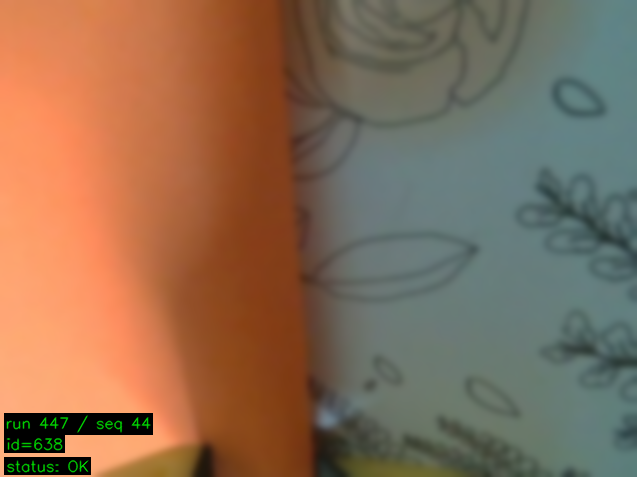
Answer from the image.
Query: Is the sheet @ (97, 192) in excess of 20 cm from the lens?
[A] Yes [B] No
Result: [B]
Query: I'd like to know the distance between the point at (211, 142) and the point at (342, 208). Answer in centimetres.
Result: 1.8 cm
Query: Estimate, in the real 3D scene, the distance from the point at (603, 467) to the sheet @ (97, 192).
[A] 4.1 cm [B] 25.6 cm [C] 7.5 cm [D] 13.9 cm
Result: [C]
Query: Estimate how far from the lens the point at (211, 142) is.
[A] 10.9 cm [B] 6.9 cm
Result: [B]
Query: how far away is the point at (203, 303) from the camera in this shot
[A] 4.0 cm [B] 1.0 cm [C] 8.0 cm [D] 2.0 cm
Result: [C]
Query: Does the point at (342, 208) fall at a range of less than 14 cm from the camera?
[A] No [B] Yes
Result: [B]
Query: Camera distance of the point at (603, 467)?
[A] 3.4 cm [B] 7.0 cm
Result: [B]
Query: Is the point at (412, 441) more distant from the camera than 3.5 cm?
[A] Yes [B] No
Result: [A]
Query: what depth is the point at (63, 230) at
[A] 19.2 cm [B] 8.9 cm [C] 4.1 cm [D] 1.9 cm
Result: [B]
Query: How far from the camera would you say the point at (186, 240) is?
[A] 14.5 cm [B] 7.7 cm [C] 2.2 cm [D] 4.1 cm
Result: [B]
